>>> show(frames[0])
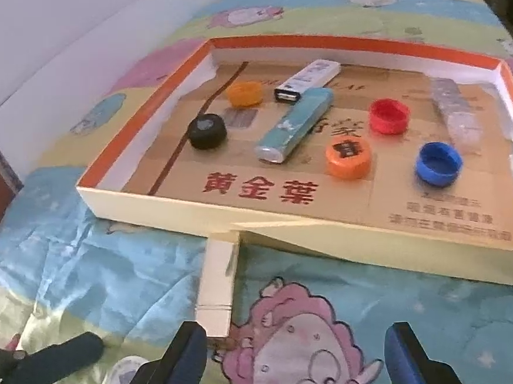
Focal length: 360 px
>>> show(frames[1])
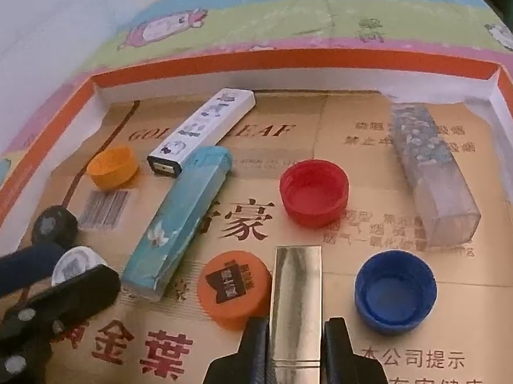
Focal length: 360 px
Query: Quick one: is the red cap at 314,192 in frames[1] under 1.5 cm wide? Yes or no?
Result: No
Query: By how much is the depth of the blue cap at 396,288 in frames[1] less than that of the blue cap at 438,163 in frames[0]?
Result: 9.2 cm
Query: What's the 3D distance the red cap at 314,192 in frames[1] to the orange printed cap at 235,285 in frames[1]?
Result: 5.5 cm
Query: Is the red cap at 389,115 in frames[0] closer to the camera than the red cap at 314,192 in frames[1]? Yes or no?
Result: No
